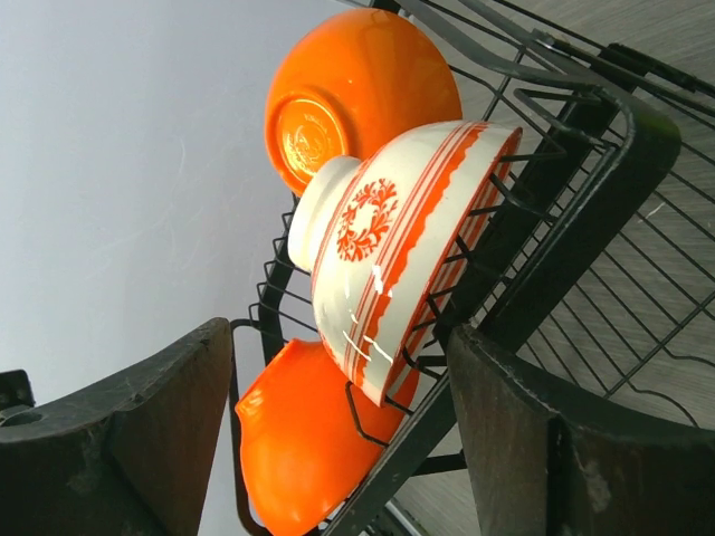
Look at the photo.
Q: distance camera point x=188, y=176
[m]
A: 0.698 m
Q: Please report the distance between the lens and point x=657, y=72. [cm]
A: 33.1 cm
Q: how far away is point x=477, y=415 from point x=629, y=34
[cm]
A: 41.0 cm
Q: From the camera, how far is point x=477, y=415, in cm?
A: 11.6 cm
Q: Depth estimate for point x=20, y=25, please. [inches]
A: 23.2 in
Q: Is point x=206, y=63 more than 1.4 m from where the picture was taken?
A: no
